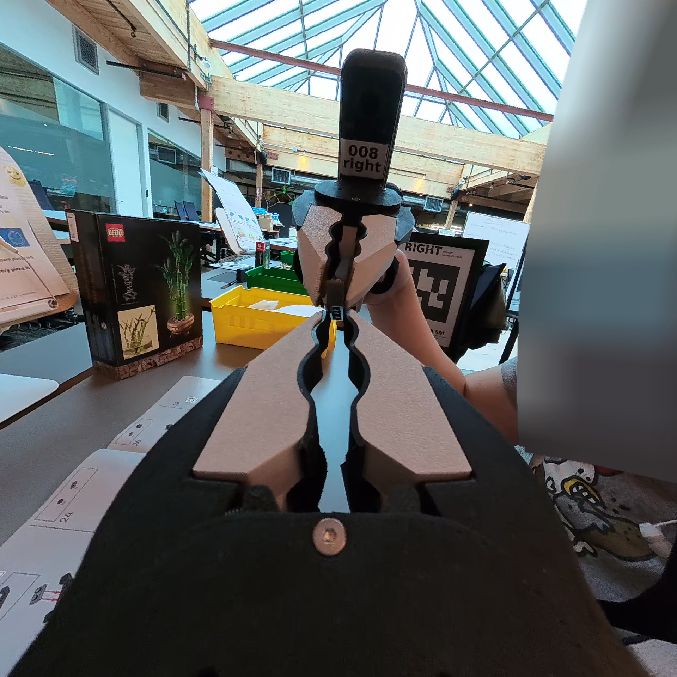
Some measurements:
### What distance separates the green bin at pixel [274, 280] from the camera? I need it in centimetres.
93.2 centimetres

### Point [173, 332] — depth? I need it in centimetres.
55.8 centimetres

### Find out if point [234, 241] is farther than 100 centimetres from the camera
yes

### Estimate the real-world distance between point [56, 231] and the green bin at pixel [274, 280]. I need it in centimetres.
196.7 centimetres

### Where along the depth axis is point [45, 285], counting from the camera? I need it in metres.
0.381 metres

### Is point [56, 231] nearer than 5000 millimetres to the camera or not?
yes

